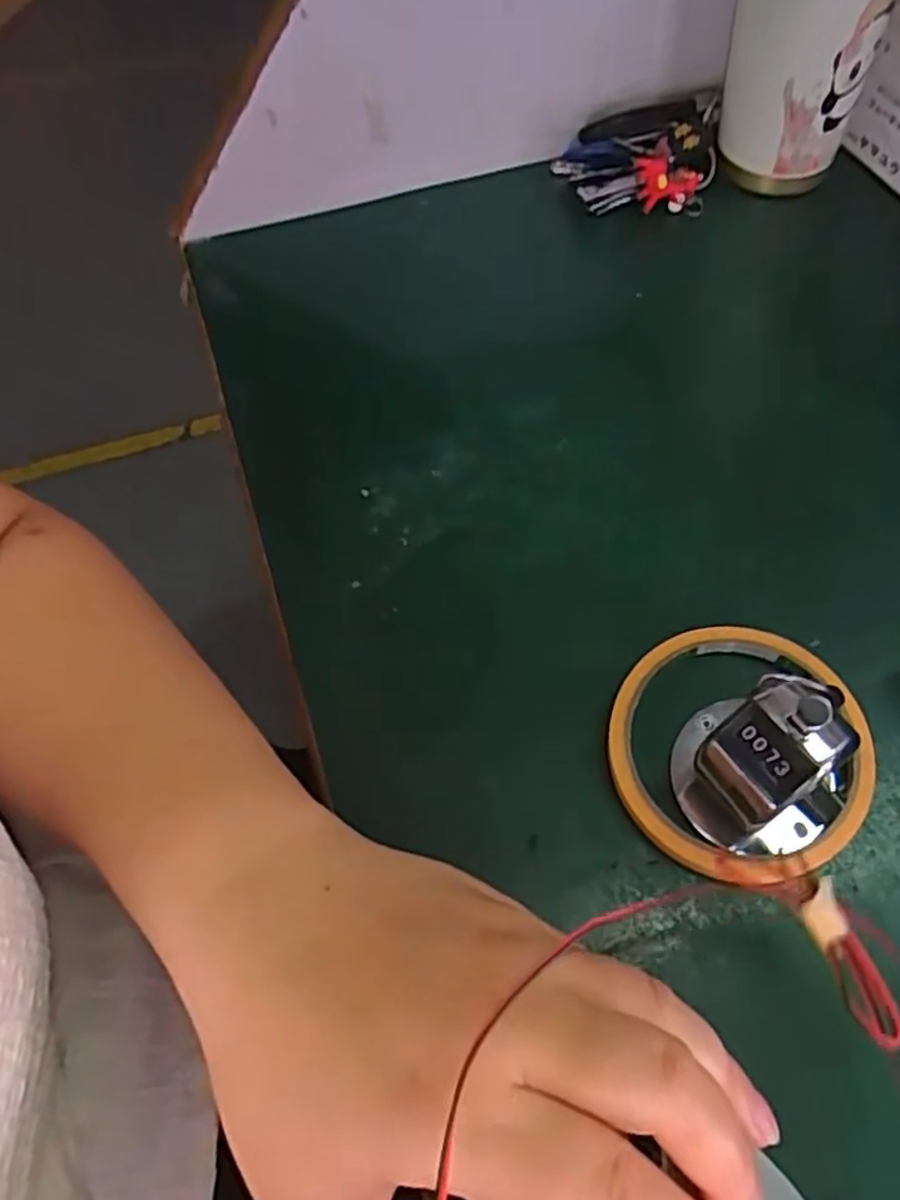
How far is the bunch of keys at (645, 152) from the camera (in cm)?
42.0
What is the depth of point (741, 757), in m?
0.260
